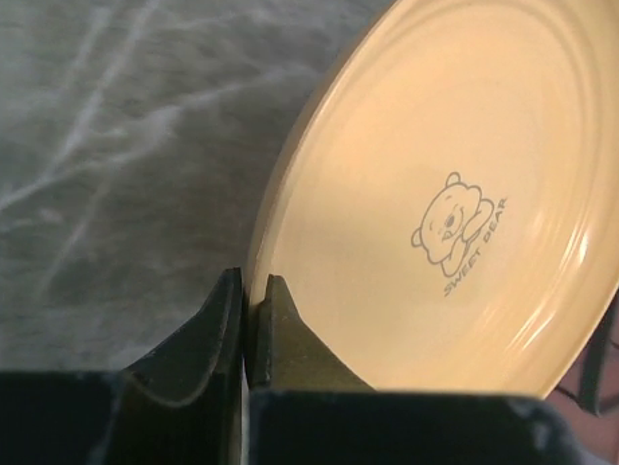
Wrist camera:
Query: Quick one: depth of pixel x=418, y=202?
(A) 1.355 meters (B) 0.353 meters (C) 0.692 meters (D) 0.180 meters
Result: (D) 0.180 meters
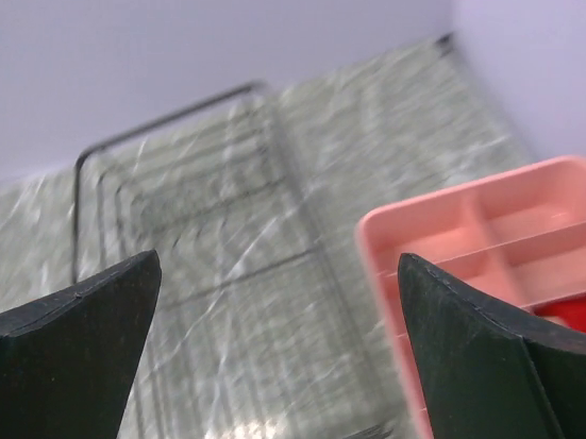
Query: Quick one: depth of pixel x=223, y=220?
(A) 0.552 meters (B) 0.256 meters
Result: (A) 0.552 meters
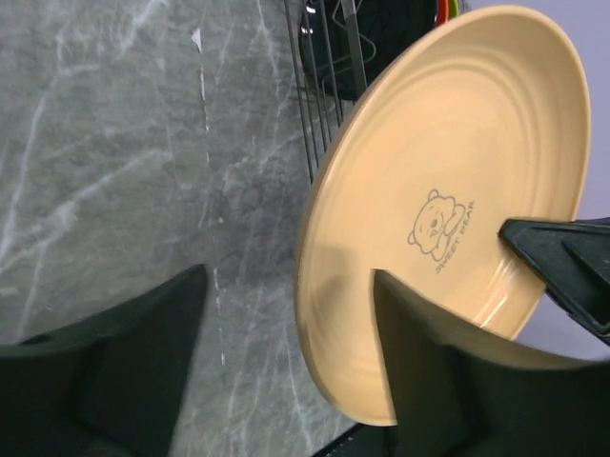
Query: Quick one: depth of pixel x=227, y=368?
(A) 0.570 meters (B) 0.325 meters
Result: (B) 0.325 meters
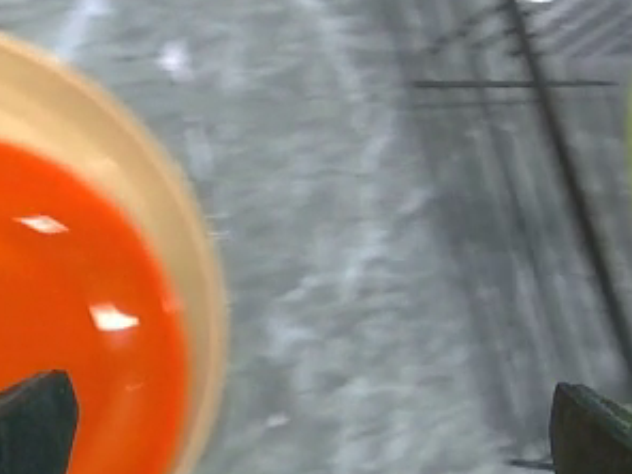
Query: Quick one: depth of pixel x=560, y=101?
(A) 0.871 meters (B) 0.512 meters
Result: (B) 0.512 meters
